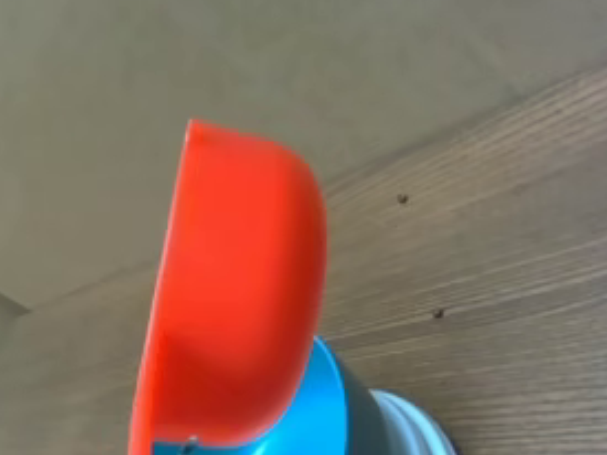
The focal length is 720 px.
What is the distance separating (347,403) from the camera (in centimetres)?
32.7

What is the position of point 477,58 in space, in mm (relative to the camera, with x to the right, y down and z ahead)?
(110, -110, 503)

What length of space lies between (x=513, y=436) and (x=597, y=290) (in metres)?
0.086

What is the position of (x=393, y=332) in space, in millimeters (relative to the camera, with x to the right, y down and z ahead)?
(56, 68, 481)

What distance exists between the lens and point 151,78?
0.567 metres

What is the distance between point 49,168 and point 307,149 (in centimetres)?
27.4

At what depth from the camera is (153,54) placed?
54.5 cm

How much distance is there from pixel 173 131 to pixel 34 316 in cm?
51.2

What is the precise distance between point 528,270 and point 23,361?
0.717 metres

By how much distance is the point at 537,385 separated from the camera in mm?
392

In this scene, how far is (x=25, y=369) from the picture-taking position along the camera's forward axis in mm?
900

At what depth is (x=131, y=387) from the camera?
0.678 m

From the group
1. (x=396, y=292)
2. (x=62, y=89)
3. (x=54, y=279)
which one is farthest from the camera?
(x=54, y=279)

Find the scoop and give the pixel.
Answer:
[232, 290]

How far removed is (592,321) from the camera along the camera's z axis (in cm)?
39.2

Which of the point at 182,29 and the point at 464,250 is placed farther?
the point at 182,29

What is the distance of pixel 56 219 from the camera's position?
30.59 inches

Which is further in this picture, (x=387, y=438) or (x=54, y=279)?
(x=54, y=279)
